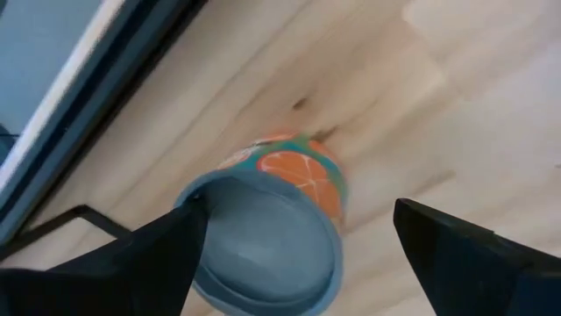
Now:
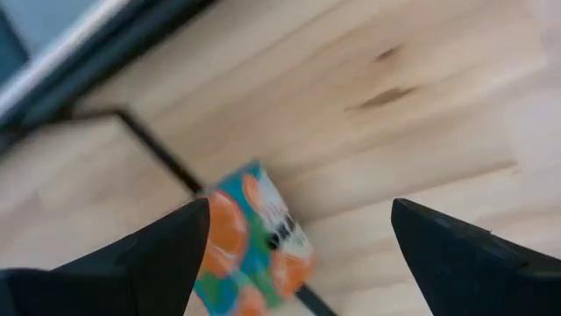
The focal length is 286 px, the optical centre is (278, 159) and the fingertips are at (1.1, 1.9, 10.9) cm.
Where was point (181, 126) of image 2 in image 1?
[138, 211]
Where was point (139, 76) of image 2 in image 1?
[87, 176]
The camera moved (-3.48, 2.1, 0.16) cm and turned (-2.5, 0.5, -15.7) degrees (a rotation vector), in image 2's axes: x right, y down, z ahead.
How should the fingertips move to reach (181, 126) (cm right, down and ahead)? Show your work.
In image 1: (138, 211)
Lens distortion: small
Without the rotation = (138, 211) rotated by (2.5, -0.5, 15.7) degrees = (128, 159)
Disparity in x = 128 − 181 = -53 px
Pixels from centre = 128 − 278 = -150 px
Depth = (focal length × move right − pixels from centre × move ahead) / disparity = (286 × (-3.48) − (-150) × 0.16) / (-53) = (-995.28 − (-24)) / (-53) = -971.28 / (-53) = 18.3 cm
Right of the camera = (x − centre x) × depth / focal length = (181 − 278) × 18.3 / 286 = -6.2 cm
Down from the camera = (y − centre y) × depth / focal length = (126 − 159) × 18.3 / 286 = -2.1 cm
From the fingertips = (right, down, depth) − fingertips = (-6.2, -2.1, 18.3) − (1.1, 1.9, 10.9) = (-7.3, -4.0, 7.4) cm
Between the fingers? no
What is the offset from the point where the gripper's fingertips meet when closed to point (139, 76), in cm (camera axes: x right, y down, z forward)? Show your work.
In image 1: (87, 176)
Lens distortion: small
Without the rotation = (87, 176) rotated by (2.5, -0.5, 15.7) degrees = (87, 111)
Disparity in x = 87 − 139 = -52 px
Pixels from centre = 87 − 278 = -191 px
Depth = (focal length × move right − pixels from centre × move ahead) / disparity = (286 × (-3.48) − (-191) × 0.16) / (-52) = (-995.28 − (-30.56)) / (-52) = -964.72 / (-52) = 18.6 cm
Right of the camera = (x − centre x) × depth / focal length = (139 − 278) × 18.6 / 286 = -9.0 cm
Down from the camera = (y − centre y) × depth / focal length = (76 − 159) × 18.6 / 286 = -5.4 cm
From the fingertips = (right, down, depth) − fingertips = (-9.0, -5.4, 18.6) − (1.1, 1.9, 10.9) = (-10.1, -7.3, 7.7) cm
Between the fingers? no
